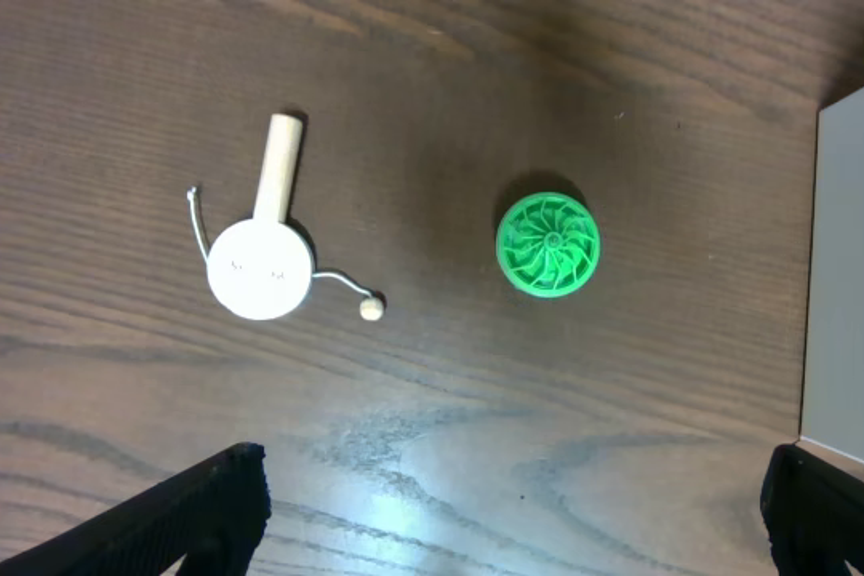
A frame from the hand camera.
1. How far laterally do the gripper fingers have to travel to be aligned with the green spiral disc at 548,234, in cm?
2.0 cm right.
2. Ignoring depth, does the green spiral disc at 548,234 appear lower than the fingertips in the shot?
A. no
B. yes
A
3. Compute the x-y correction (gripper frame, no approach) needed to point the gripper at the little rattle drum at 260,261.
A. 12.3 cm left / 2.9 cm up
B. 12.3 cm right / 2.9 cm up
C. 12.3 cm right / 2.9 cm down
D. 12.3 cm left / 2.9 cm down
D
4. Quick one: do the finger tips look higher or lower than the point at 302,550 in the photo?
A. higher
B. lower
A
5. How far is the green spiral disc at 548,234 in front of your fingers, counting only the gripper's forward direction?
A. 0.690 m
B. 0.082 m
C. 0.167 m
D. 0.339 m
C
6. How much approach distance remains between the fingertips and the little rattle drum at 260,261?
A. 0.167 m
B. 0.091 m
A
